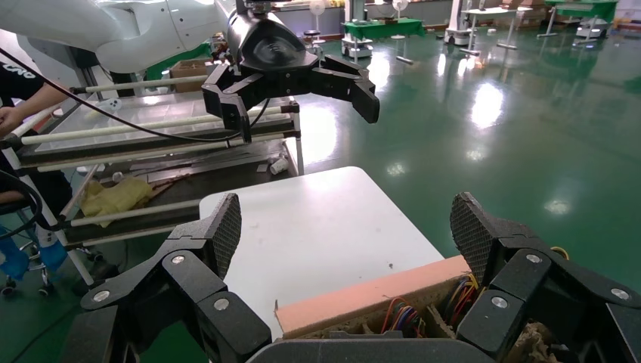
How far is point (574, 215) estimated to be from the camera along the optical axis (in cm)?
201.4

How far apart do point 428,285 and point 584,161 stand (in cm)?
284.2

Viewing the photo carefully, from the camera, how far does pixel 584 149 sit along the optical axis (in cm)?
267.8

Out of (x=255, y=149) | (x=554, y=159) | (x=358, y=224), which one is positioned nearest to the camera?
(x=358, y=224)

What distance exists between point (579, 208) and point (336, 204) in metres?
1.948

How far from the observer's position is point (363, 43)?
499.2 centimetres

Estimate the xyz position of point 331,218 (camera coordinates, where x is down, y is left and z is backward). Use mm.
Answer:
(88, -23, -885)

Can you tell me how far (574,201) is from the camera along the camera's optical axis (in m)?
2.124

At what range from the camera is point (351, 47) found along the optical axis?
4.996m

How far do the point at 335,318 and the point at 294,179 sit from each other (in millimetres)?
696

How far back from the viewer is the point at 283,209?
3.048ft

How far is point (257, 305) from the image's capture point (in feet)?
2.177

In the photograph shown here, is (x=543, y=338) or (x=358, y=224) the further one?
(x=358, y=224)

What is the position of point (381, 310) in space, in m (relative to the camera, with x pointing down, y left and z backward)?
(0.151, -0.071, -0.396)

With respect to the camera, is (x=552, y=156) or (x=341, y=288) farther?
(x=552, y=156)

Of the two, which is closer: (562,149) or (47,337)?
(47,337)

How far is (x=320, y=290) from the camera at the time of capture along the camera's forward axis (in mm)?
690

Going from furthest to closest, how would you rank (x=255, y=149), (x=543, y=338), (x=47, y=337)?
(x=255, y=149), (x=47, y=337), (x=543, y=338)

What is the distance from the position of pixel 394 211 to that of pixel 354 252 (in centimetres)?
19.1

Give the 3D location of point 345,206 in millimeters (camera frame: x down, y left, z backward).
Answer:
(60, -64, -924)

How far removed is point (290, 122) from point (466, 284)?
1025mm

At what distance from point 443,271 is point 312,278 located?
0.335 m

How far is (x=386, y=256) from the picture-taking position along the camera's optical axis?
762 mm
